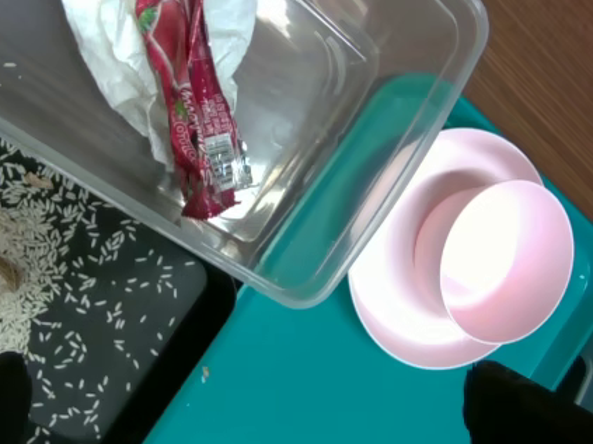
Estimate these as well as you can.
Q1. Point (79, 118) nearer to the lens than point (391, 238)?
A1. Yes.

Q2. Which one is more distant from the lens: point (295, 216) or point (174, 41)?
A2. Point (295, 216).

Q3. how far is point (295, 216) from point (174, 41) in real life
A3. 13.6 centimeters.

